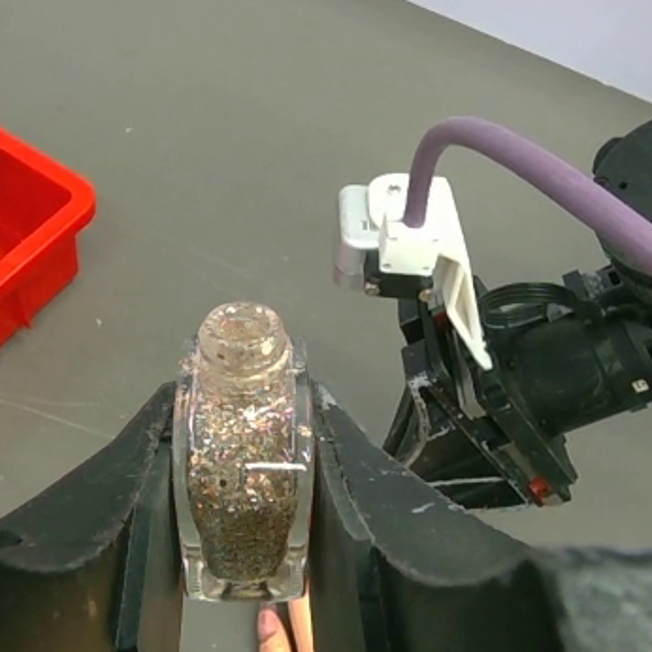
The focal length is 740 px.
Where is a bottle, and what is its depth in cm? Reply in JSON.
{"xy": [242, 504], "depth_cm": 10.4}
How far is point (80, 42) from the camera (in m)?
0.663
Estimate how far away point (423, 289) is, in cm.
26.3
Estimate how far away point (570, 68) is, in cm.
69.5
